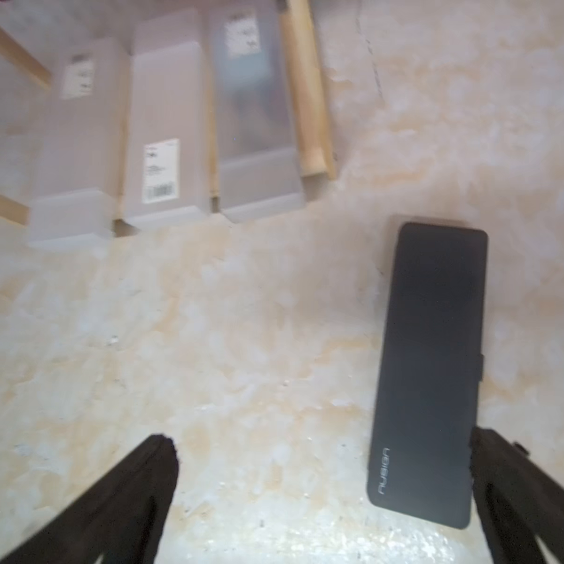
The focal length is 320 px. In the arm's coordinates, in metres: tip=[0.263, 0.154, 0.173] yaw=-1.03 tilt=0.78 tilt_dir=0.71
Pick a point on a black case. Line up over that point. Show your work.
Black case: at (432, 361)
Spot straight below the gripper: (353, 411)
Error right in the image ≈ 0.060 m
Error up in the image ≈ 0.034 m
Image right, in the arm's axes = (cos(yaw), sin(yaw)) = (cos(-1.03), sin(-1.03)) = (0.515, -0.857)
Image up, in the arm's axes = (-sin(yaw), cos(yaw)) = (0.857, 0.515)
Move = error right × image right + error up × image up = 0.060 × (0.515, -0.857) + 0.034 × (0.857, 0.515) = (0.060, -0.034) m
New position = tip + move = (0.263, 0.154) + (0.060, -0.034) = (0.323, 0.120) m
Length of the move = √(0.060² + (-0.034)²) = 0.069 m
Already lined up (within 0.02 m)? 0.069 ≥ 0.02, so no
